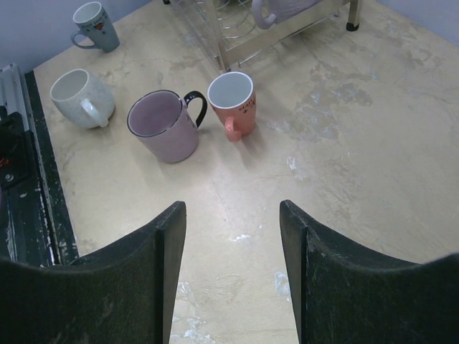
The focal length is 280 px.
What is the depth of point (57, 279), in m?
0.04
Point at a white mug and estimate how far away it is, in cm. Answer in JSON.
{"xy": [84, 100], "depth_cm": 48.4}
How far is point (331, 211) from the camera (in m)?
0.38
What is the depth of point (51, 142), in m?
0.57
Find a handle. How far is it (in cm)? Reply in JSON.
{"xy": [101, 120], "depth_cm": 49.8}
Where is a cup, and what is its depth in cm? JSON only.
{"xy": [160, 121], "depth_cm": 47.3}
